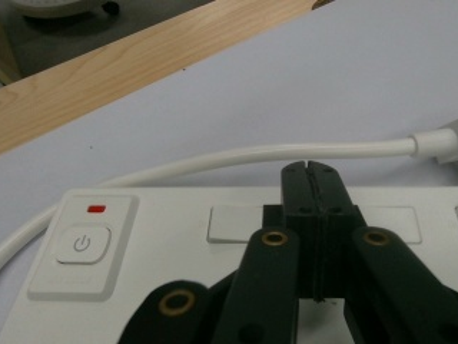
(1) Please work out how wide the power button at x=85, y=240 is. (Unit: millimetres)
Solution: 18 mm.
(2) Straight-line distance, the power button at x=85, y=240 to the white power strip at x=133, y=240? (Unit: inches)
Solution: 0.6 in.
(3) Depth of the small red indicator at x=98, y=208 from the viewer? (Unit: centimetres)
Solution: 11.6 cm.
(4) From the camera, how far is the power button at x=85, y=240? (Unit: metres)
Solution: 0.109 m.
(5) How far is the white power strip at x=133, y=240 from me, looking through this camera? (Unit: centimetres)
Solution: 11.1 cm.
